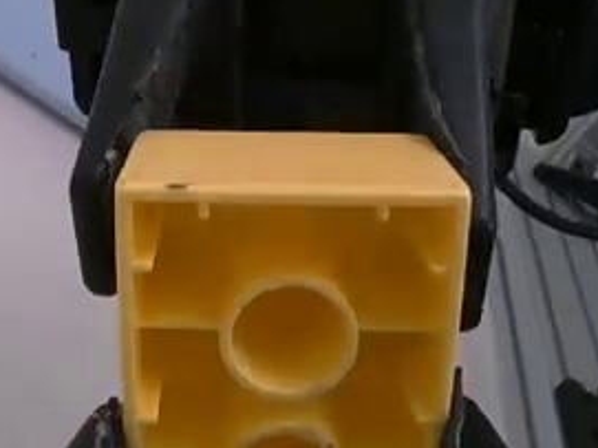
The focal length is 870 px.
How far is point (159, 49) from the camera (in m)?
0.099
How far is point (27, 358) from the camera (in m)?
0.375
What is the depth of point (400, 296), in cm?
8.1
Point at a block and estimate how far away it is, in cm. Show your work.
Pixel: (290, 263)
Edge pixels: (124, 374), (451, 374)
Span in pixels = 451 − 124 = 327 px
Physical span ≈ 3.1 cm
Depth = focal length × physical span / span in pixels = 870 × 3.1 / 327 = 8.2 cm
